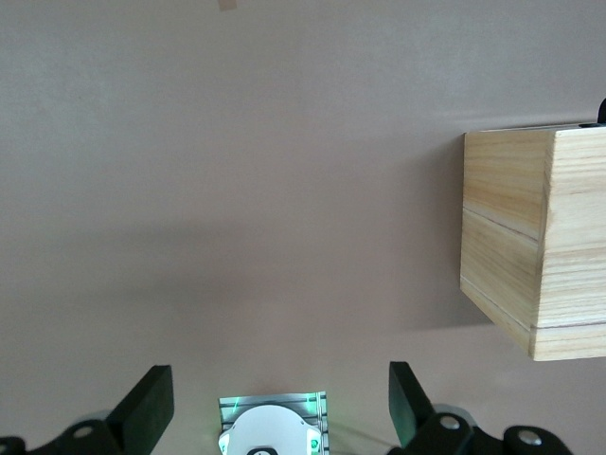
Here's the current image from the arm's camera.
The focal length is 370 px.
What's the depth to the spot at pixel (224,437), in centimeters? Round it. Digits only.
65
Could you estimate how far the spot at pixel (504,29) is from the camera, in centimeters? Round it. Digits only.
51
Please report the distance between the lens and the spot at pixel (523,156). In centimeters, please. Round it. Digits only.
41
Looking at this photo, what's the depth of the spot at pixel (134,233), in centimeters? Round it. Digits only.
57
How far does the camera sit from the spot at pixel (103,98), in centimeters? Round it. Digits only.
52
